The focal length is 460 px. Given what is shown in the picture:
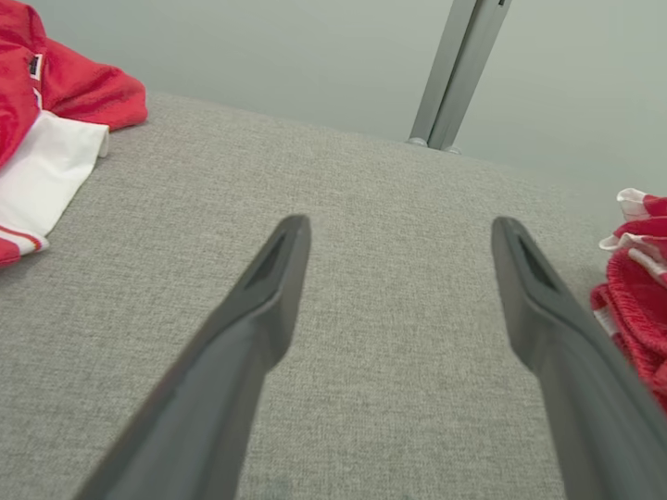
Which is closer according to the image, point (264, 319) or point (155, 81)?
point (264, 319)

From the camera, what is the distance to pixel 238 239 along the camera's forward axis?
25.3 cm

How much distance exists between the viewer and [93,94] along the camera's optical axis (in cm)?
30.2

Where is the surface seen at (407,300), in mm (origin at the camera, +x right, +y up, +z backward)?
(40, -27, -241)

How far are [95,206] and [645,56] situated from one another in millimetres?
748

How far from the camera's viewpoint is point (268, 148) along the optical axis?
0.34 meters

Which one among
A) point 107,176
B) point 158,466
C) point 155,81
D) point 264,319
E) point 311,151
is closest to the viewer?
point 158,466

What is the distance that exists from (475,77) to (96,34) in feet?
1.74

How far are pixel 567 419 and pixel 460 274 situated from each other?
203mm

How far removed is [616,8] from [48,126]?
0.69m

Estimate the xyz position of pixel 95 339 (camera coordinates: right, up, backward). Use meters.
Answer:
(-0.095, -0.036, -0.197)

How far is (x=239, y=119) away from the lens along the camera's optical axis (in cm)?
37.7

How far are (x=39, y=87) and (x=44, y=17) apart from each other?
16.89 inches

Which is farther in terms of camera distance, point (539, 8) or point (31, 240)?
point (539, 8)

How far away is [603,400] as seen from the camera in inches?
2.44

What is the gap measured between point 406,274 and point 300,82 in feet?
1.57

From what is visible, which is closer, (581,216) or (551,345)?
(551,345)

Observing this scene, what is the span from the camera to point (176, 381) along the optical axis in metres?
0.07

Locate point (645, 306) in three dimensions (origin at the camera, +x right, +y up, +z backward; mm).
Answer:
(162, -30, -220)

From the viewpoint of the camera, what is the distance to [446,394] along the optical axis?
20.5 cm

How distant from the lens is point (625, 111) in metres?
0.67

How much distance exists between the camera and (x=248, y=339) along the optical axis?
0.254 feet

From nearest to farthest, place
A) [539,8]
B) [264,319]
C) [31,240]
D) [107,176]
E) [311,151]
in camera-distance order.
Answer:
1. [264,319]
2. [31,240]
3. [107,176]
4. [311,151]
5. [539,8]
